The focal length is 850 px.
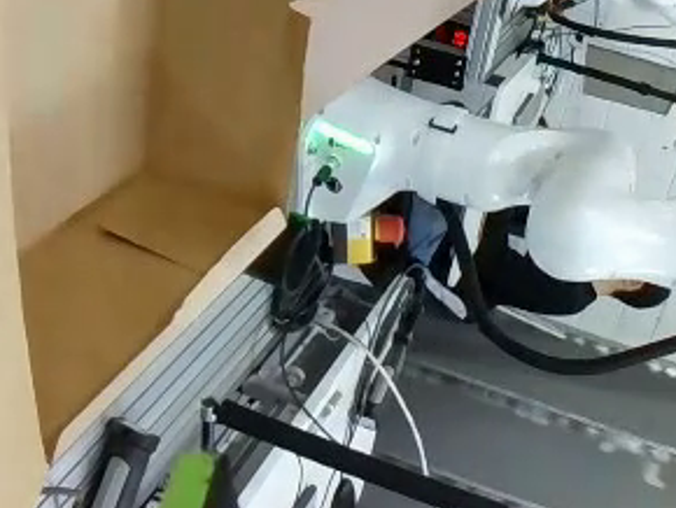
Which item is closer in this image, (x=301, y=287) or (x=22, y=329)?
(x=22, y=329)

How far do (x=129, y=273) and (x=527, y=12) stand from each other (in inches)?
78.81

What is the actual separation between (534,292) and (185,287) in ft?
8.432

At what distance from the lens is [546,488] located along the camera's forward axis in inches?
140.84

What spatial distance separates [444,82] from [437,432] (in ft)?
6.909

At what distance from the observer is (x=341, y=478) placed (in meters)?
1.464

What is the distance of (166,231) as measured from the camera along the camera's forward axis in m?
0.379

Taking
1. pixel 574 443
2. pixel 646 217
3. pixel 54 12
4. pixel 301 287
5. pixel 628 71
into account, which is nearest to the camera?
pixel 54 12

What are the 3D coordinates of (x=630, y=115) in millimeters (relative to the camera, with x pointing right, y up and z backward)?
(1311, 629, -3619)

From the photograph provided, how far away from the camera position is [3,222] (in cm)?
20.5

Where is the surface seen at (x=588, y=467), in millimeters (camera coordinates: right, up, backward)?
(1143, -994, -3705)

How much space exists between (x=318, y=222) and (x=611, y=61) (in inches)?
79.17

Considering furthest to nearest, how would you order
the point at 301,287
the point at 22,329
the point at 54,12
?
the point at 301,287, the point at 54,12, the point at 22,329

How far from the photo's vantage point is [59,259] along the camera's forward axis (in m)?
0.356

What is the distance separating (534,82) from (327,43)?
6.854ft

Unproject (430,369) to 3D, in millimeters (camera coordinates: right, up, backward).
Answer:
(465, -592, -4282)

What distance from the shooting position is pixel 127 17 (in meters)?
0.366

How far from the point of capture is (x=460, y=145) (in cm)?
96.3

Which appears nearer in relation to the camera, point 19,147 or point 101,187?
point 19,147

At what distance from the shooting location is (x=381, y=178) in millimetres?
1012

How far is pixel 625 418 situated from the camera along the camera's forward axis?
402.1cm

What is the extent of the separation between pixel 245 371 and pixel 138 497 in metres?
0.258

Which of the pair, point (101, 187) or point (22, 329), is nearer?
point (22, 329)
